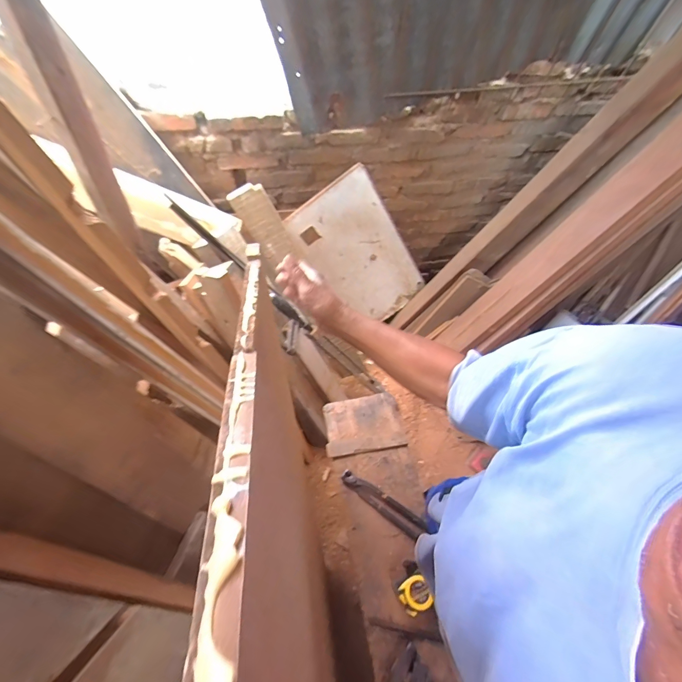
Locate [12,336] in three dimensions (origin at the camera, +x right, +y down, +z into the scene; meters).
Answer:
(-0.397, -0.006, 0.427)

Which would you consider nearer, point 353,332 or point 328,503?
point 353,332

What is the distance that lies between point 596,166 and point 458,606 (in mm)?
1322

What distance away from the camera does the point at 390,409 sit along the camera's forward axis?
91.9 cm

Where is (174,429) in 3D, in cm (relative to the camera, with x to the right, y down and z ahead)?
(-37.1, 19.6, 78.5)

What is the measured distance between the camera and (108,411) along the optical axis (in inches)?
22.36

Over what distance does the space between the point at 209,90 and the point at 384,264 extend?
0.82 metres

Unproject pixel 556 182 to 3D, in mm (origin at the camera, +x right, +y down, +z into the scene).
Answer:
(727, -536, 1199)

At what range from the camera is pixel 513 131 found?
1.19 metres

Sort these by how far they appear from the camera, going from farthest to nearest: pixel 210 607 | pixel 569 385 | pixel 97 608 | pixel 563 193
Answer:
pixel 563 193 → pixel 97 608 → pixel 569 385 → pixel 210 607

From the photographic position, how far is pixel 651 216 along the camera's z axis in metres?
1.14

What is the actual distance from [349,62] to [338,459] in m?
1.00

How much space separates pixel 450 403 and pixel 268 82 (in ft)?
3.31

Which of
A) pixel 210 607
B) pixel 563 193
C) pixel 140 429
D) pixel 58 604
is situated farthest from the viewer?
pixel 563 193

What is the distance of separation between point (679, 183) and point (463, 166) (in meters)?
0.63

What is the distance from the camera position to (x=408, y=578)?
686 millimetres

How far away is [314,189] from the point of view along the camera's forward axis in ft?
4.12

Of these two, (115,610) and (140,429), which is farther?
(140,429)

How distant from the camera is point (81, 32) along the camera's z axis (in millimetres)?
964

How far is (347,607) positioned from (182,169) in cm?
141.7

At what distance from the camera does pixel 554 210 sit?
125.4cm

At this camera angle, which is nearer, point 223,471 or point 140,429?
point 223,471

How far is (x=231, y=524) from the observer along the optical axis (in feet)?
0.57
